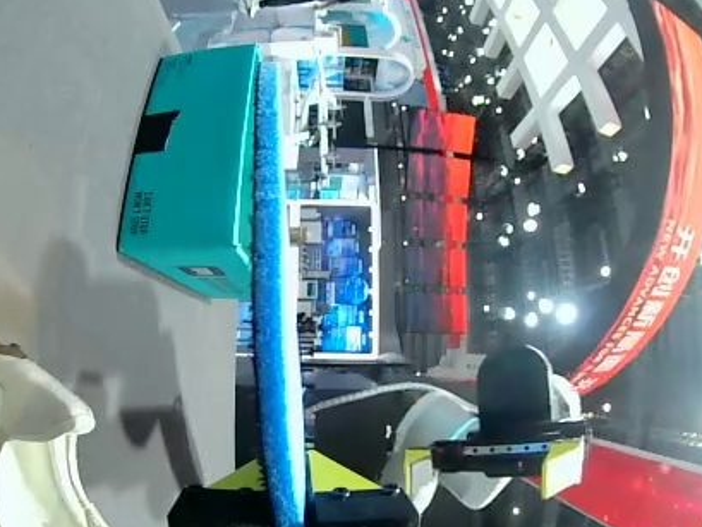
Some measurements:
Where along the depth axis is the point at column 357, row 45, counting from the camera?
Roughly 5.476 m.
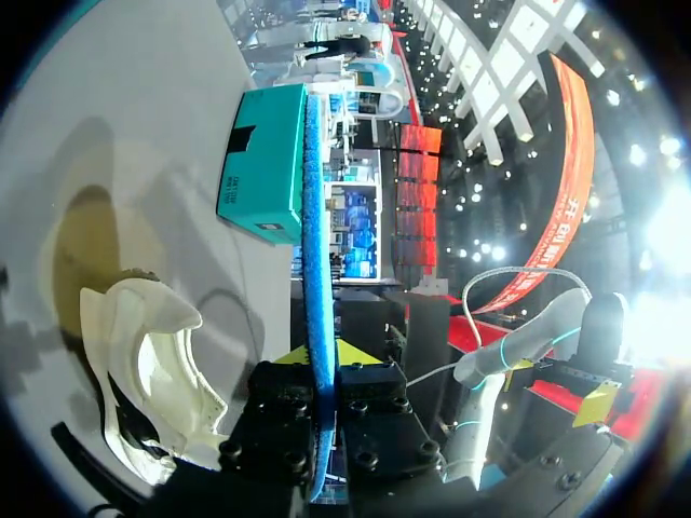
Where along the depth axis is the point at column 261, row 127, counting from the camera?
Roughly 0.370 m.
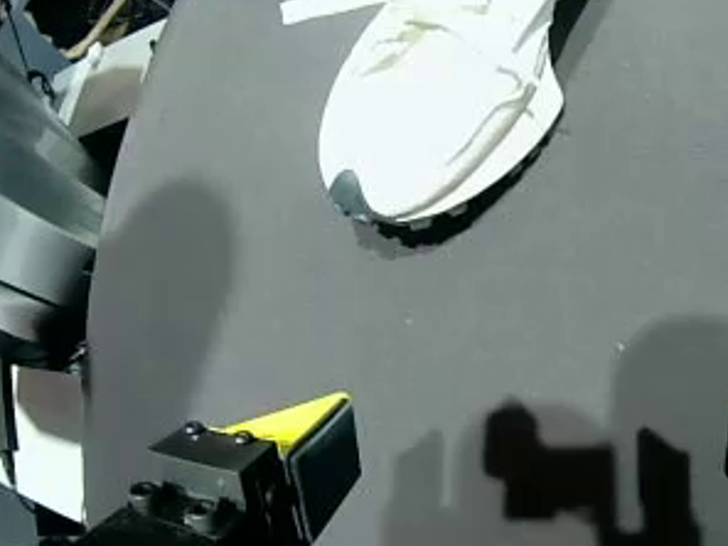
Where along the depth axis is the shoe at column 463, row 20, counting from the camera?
Roughly 0.215 m.
